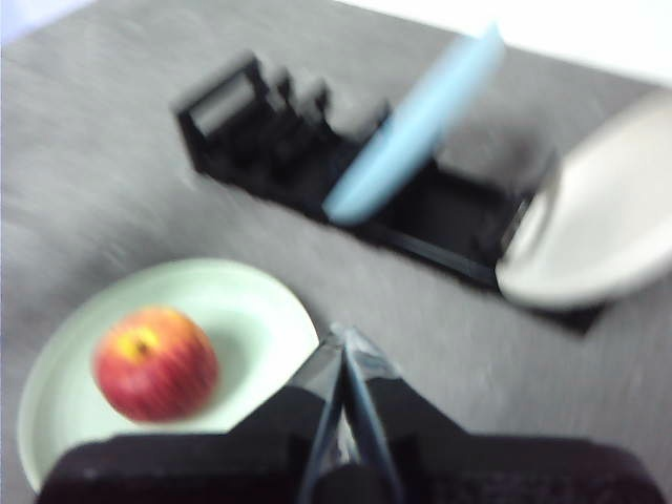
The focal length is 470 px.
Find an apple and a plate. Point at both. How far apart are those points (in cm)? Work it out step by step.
Apple: at (154, 361), depth ≈ 29.0 cm
Plate: at (259, 330), depth ≈ 37.3 cm
Gap across the image ≈ 4.9 cm
Depth gap = 37.3 - 29.0 = 8.3 cm
Total distance = √(gap across the image² + depth gap²) = √(4.9² + 8.3²) = 9.6 cm
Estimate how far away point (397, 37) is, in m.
0.672
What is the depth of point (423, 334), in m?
0.375
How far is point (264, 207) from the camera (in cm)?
46.8
